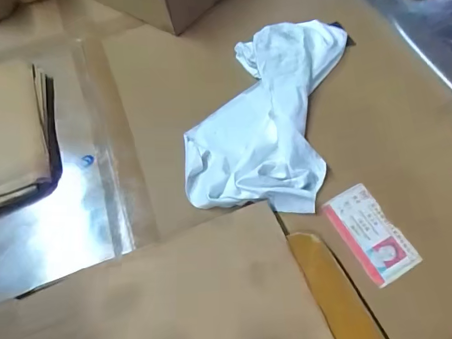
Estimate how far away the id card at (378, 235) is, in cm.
35.6
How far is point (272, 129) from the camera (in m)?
0.419
